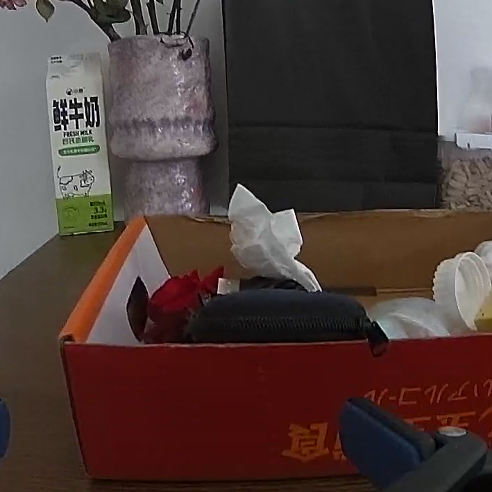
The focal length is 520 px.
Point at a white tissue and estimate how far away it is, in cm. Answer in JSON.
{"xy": [266, 239], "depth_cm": 27.3}
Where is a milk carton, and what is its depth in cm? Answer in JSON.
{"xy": [77, 117], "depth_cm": 61.4}
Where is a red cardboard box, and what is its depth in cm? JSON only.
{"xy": [158, 411], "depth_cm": 19.8}
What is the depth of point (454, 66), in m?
0.610
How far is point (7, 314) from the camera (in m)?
0.420
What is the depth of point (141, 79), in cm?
56.6
